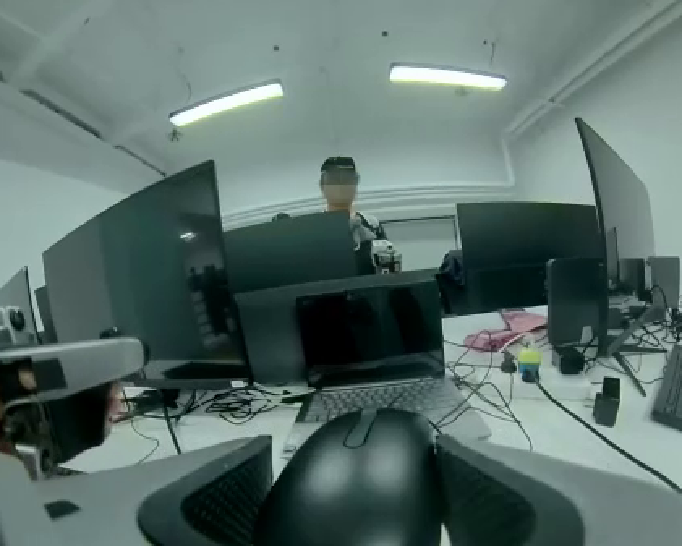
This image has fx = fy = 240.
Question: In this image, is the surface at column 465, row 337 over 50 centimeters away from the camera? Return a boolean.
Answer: True

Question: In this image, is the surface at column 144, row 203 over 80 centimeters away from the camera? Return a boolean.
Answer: False

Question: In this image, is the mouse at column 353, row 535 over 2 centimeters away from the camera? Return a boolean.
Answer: True

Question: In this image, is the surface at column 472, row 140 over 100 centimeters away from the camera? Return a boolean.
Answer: True

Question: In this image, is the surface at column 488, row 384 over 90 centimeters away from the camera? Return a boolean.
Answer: False

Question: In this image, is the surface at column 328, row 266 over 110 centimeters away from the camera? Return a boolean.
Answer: False

